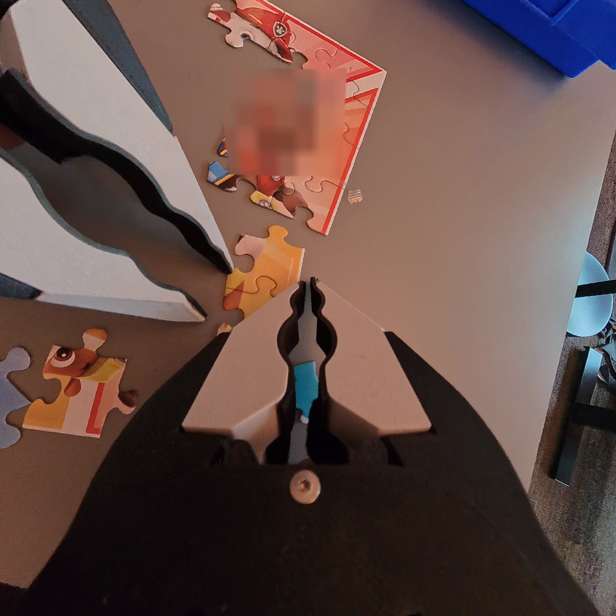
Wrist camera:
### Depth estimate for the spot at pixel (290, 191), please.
It's roughly 16.0 centimeters from the lens.

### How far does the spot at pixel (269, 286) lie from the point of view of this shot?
I'd say 15.2 centimeters.

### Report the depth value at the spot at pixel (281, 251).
Around 15.5 centimeters.

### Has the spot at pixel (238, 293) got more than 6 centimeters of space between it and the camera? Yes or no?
Yes.

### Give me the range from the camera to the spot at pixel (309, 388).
15.0 centimeters or so.

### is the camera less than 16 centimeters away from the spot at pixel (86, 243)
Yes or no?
Yes.

